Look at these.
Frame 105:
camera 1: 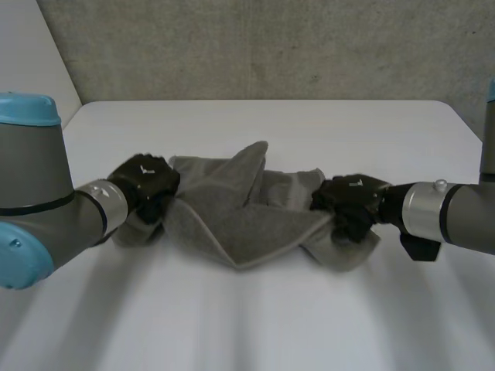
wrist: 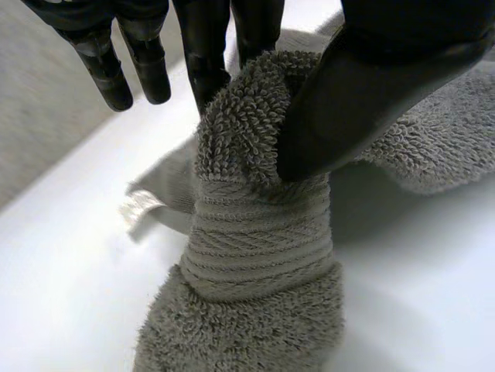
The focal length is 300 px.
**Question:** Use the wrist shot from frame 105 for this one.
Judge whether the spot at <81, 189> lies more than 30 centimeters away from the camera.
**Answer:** yes

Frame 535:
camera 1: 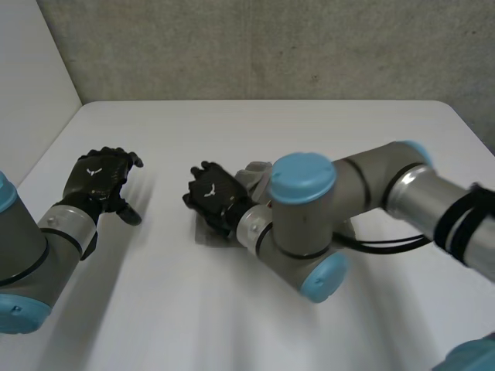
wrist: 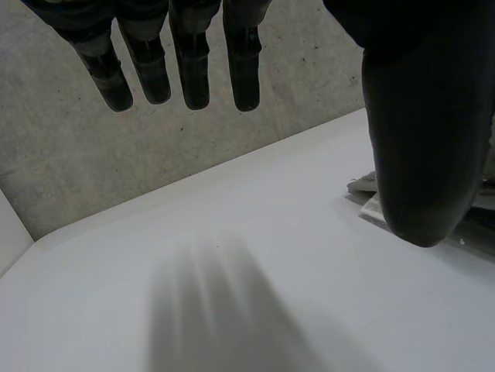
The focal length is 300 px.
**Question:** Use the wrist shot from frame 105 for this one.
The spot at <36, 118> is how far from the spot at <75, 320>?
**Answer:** approximately 44.0 centimeters

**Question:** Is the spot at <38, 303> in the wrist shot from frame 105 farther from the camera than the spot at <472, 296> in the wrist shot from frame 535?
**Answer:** yes

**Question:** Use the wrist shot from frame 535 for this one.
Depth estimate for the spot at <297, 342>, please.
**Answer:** approximately 16.3 centimeters

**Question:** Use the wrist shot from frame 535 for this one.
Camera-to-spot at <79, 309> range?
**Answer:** approximately 27.6 centimeters

